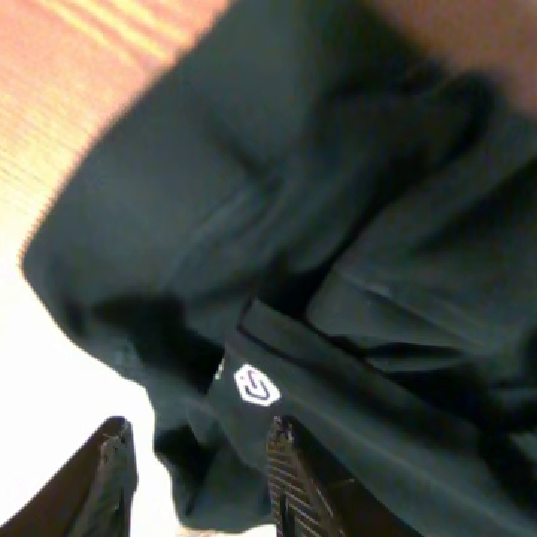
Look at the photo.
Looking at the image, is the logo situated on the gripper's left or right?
right
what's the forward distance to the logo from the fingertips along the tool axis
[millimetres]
roughly 78 mm
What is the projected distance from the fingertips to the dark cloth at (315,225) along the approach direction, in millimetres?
roughly 120 mm
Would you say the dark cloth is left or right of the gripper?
right
